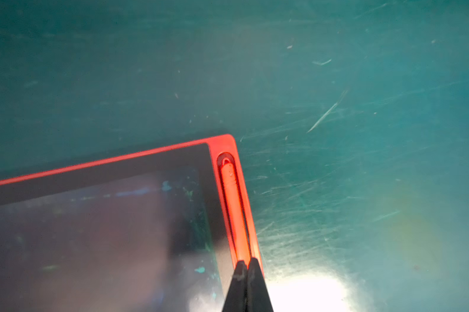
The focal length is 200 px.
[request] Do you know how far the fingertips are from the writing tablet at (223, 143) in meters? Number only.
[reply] 0.059
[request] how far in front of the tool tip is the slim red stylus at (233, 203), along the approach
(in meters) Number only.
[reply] 0.025
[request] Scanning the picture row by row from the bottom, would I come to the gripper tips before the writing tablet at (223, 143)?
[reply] yes
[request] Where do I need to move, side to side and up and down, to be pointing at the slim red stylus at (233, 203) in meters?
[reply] left 0.008, up 0.013
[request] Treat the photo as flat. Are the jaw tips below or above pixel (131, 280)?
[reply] above
